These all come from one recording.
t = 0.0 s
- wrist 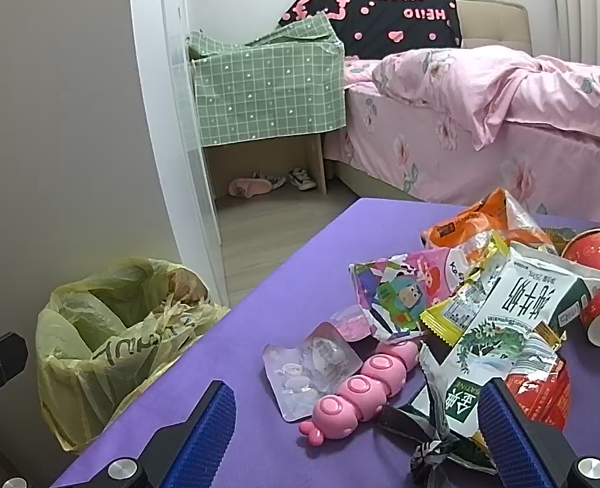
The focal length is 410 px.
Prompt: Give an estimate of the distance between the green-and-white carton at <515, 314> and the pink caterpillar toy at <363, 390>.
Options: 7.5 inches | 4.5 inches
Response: 4.5 inches

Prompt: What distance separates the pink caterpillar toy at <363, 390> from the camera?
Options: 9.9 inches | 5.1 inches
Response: 9.9 inches

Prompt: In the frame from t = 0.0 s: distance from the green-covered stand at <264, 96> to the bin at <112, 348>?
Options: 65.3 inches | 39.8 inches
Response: 65.3 inches

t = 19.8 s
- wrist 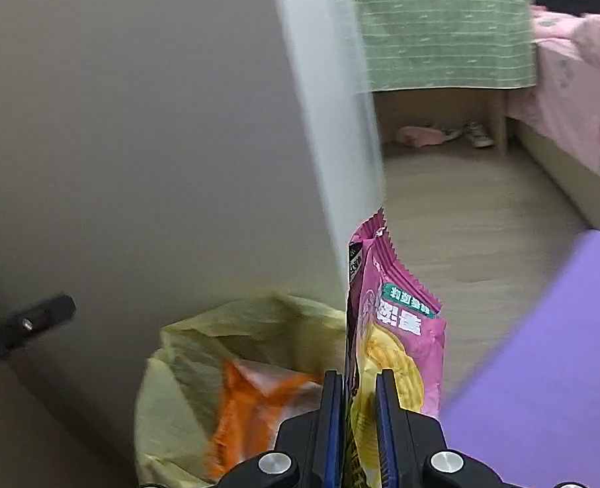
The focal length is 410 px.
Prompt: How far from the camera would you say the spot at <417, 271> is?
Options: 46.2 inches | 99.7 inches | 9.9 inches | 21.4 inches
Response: 46.2 inches

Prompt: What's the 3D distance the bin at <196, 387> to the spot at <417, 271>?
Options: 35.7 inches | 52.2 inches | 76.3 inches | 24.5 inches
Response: 35.7 inches

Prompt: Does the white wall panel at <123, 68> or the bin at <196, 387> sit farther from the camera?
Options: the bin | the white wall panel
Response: the bin

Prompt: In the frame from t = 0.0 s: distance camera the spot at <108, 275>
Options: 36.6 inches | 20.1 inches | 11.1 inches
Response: 20.1 inches

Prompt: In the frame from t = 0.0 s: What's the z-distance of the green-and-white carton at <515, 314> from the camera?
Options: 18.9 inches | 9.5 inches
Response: 9.5 inches

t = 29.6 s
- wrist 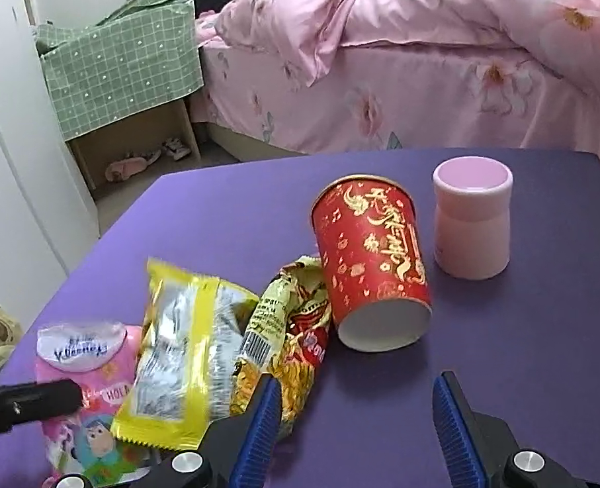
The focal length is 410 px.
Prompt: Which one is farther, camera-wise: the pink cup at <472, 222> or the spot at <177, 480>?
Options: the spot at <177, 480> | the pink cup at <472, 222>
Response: the pink cup at <472, 222>

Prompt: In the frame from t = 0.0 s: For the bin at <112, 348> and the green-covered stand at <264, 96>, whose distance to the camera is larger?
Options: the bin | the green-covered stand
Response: the green-covered stand

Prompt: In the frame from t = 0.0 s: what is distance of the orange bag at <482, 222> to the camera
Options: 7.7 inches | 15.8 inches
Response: 15.8 inches

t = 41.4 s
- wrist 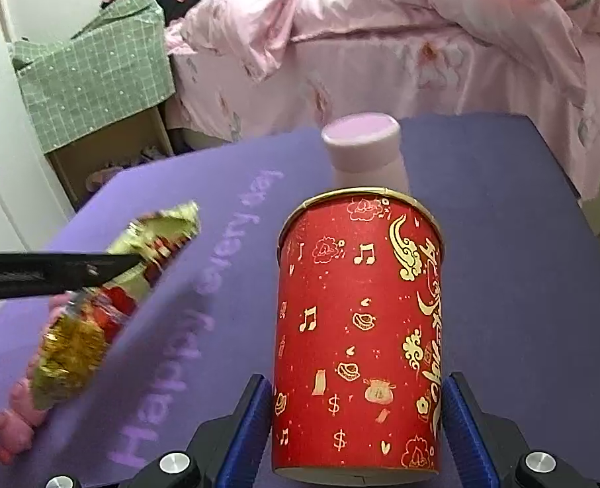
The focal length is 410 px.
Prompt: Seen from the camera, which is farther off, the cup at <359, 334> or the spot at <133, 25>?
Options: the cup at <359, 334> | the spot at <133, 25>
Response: the spot at <133, 25>

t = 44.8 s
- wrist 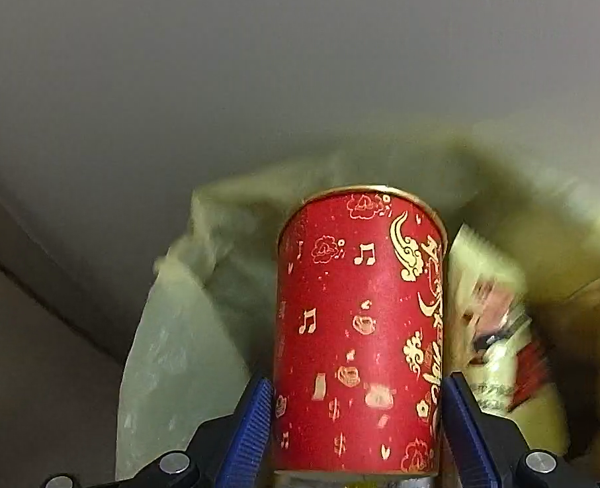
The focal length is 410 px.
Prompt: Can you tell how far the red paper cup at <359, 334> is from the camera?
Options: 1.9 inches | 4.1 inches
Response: 4.1 inches

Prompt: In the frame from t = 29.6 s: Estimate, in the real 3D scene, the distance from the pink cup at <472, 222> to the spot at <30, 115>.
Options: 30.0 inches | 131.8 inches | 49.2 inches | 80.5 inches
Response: 49.2 inches

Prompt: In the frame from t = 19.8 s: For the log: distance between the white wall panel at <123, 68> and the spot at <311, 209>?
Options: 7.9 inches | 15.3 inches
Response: 7.9 inches

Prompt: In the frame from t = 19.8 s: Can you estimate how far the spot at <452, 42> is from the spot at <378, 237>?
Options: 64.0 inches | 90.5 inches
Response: 64.0 inches

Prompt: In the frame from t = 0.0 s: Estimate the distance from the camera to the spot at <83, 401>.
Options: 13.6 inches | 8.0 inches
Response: 13.6 inches

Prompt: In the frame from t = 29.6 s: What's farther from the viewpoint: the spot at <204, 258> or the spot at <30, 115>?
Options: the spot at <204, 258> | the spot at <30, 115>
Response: the spot at <30, 115>

